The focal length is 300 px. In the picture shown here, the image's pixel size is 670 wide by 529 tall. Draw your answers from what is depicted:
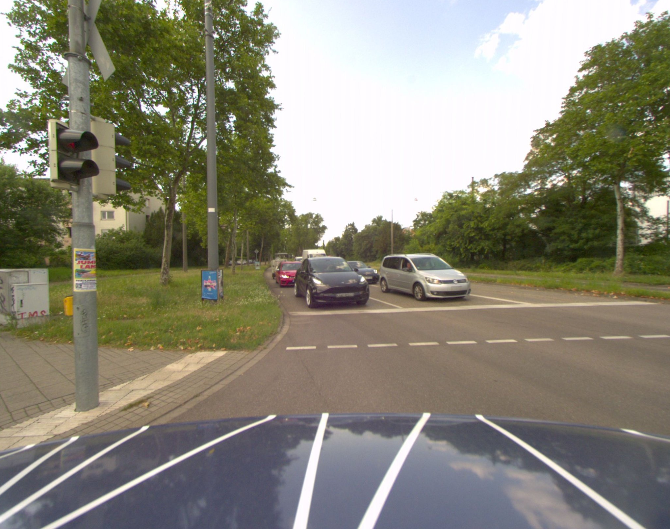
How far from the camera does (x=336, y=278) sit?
9.80 metres

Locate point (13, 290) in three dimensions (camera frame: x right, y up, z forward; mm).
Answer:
(-7877, -635, 7097)

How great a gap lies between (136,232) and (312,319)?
41390mm

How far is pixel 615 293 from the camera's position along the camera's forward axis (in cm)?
1027

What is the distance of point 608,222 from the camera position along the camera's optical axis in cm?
2259

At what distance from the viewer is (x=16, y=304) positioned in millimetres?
6953

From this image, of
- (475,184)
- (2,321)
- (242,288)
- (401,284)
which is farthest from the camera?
(475,184)

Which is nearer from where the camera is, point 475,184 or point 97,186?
point 97,186

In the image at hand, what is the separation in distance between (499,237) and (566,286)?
60.0 feet

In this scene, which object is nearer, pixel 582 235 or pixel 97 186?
pixel 97 186

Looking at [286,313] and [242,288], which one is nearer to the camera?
[286,313]

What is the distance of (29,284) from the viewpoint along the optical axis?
7.39 meters

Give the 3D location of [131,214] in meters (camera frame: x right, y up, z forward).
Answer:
(-30.33, 7.50, 43.66)

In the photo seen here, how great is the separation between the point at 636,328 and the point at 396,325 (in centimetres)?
501

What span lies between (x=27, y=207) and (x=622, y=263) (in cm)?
4142

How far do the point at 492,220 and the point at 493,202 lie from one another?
7.73 feet

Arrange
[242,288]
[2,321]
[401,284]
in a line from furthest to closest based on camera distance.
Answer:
[242,288]
[401,284]
[2,321]

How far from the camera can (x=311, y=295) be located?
8.96 metres

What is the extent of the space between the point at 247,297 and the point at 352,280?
444 centimetres

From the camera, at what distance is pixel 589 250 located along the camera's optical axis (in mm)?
22561

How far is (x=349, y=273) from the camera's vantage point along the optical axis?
10.5 meters

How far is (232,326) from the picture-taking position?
674 cm

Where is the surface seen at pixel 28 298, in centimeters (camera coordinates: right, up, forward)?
(-754, -84, 712)
